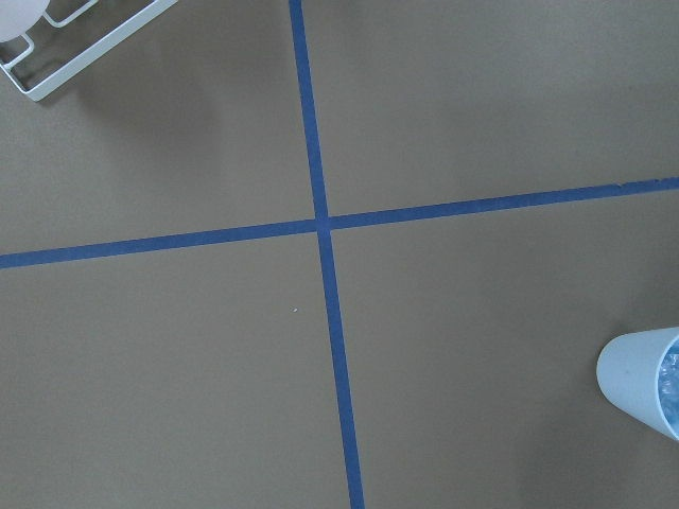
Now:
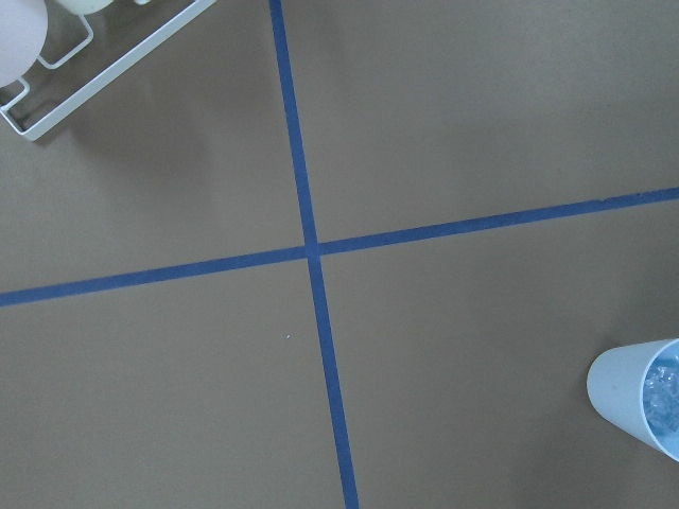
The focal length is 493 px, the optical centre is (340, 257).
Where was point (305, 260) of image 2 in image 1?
[314, 233]
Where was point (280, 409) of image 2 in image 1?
[285, 385]
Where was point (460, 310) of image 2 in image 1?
[471, 290]
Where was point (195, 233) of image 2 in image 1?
[203, 203]
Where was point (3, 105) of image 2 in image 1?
[6, 63]
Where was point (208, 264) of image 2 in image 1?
[215, 235]
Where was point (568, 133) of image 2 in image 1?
[587, 114]
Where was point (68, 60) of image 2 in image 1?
[75, 19]
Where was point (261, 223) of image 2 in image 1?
[271, 194]
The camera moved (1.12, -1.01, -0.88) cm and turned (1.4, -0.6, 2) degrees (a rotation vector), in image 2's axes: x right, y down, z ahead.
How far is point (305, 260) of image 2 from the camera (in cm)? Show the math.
In image 1: (314, 233)
Lens distortion: small
Without the rotation = (314, 233) rotated by (-1.4, 0.6, -2) degrees = (319, 246)
Disparity in x = 319 - 305 = 14 px
Pixels from centre = 319 - 340 = -21 px
Depth = (focal length × move right - pixels from centre × move ahead) / disparity = (493 × 1.12 - (-21) × (-0.88)) / 14 = (552.16 - 18.48) / 14 = 533.68 / 14 = 38.1 cm
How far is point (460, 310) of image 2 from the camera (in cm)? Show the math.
In image 1: (471, 290)
Lens distortion: small
Without the rotation = (471, 290) rotated by (-1.4, 0.6, -2) degrees = (478, 298)
Disparity in x = 478 - 460 = 18 px
Pixels from centre = 478 - 340 = 138 px
Depth = (focal length × move right - pixels from centre × move ahead) / disparity = (493 × 1.12 - 138 × (-0.88)) / 18 = (552.16 - (-121.44)) / 18 = 673.6 / 18 = 37.4 cm
